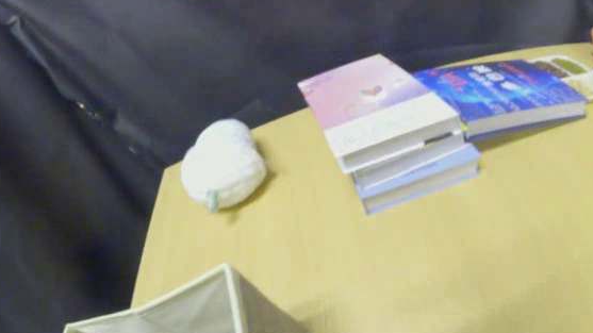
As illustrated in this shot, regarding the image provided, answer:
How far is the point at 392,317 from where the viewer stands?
29.6 centimetres

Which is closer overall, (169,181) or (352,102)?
(352,102)

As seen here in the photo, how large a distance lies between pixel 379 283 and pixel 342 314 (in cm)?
5.3

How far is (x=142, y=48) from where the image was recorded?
0.694m

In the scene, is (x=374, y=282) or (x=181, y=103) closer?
(x=374, y=282)

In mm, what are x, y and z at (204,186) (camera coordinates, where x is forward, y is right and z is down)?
(483, -128, 31)

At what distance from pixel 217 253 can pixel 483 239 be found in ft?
1.131

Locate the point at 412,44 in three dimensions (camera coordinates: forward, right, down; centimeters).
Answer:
(73.0, 27.0, -33.4)

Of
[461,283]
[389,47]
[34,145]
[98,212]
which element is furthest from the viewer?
[389,47]

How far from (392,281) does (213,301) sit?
0.625ft

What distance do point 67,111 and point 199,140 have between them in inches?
15.51

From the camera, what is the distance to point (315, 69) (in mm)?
775

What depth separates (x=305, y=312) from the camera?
33.7 cm

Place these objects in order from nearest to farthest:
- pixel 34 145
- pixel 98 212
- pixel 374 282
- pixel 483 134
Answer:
pixel 374 282
pixel 483 134
pixel 34 145
pixel 98 212

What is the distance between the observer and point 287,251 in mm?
417

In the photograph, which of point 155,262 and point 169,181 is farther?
point 169,181

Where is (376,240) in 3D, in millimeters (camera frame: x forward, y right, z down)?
(379, 92, 91)

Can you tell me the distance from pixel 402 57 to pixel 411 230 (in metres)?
0.551

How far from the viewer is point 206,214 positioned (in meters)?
0.550

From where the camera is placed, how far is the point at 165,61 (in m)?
0.722

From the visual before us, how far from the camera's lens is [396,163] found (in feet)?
1.281

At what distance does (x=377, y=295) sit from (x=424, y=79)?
0.362 m

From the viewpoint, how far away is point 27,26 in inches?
22.70
